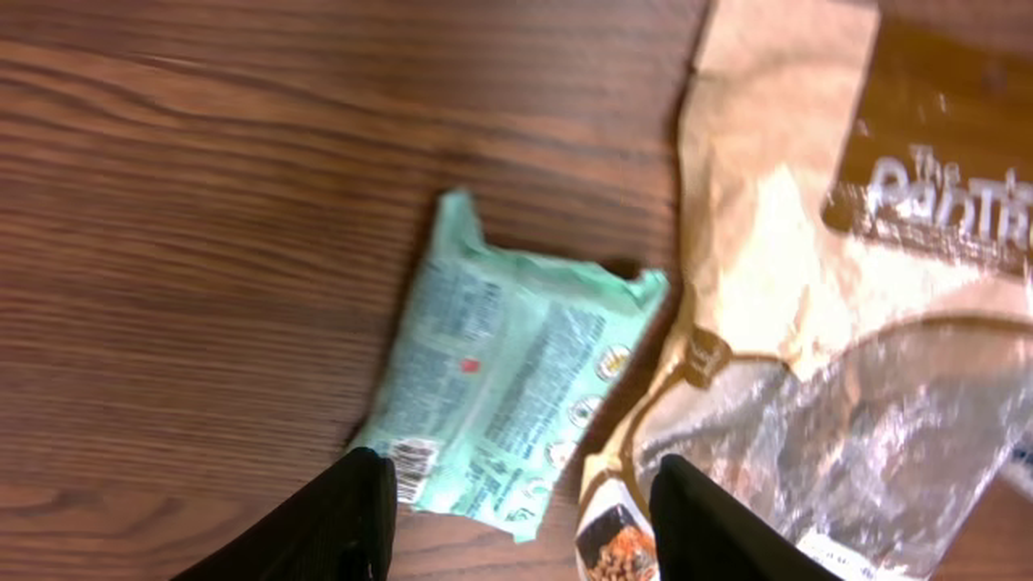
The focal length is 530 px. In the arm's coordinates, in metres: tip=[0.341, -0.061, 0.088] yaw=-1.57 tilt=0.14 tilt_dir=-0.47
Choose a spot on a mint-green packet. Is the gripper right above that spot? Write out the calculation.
Mint-green packet: at (525, 323)
Going straight down, the gripper lands at: (502, 329)
Offset right in the image ≈ 0.007 m
Offset up in the image ≈ 0.002 m
Image right, in the arm's axes = (cos(yaw), sin(yaw)) = (cos(-1.57), sin(-1.57)) = (0.001, -1.000)
Image up, in the arm's axes = (-sin(yaw), cos(yaw)) = (1.000, 0.001)
Move = offset right × image right + offset up × image up = 0.007 × (0.001, -1.000) + 0.002 × (1.000, 0.001) = (0.002, -0.007) m
Target = tip + move = (0.341, -0.061) + (0.002, -0.007) = (0.343, -0.068) m
Distance to move = √(0.002² + (-0.007)²) = 0.007 m
Lined up (within 0.02 m)? 0.007 < 0.02, so yes
